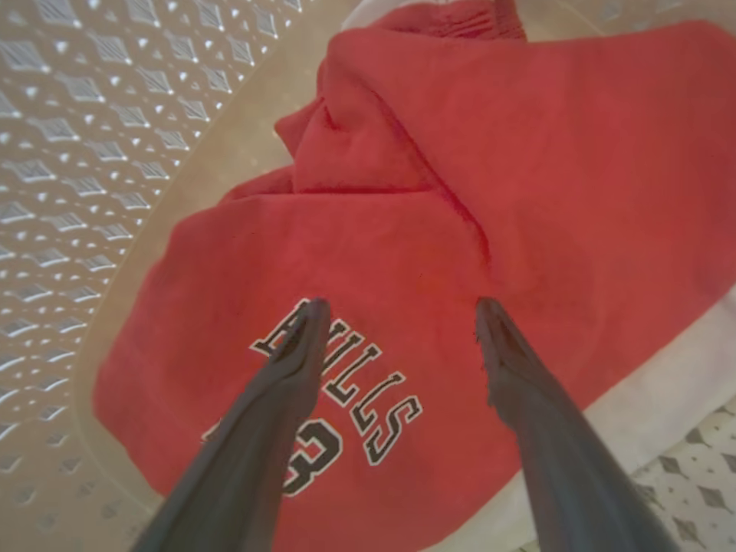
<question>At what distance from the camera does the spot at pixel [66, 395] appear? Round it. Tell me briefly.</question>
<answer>It's about 15 cm away.</answer>
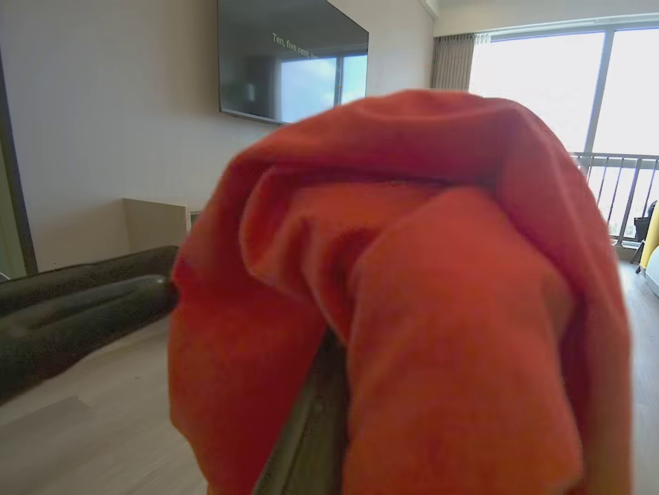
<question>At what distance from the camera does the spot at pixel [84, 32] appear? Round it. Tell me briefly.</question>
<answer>It's about 124 cm away.</answer>
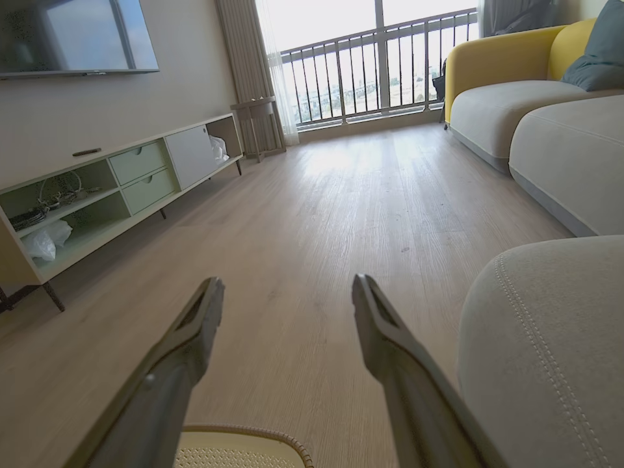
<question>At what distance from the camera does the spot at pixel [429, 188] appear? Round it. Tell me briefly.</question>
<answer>It's about 168 cm away.</answer>
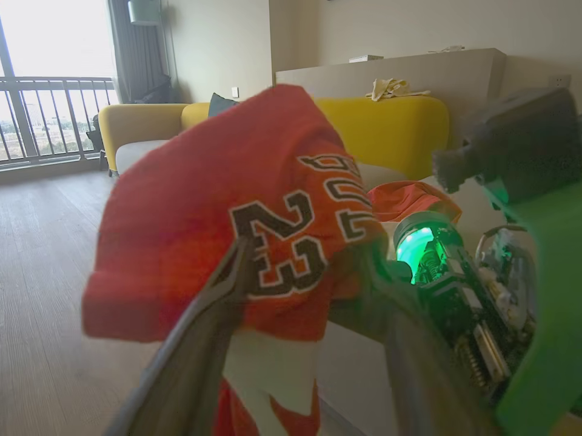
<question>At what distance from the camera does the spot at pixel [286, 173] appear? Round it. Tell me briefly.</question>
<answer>It's about 10 cm away.</answer>
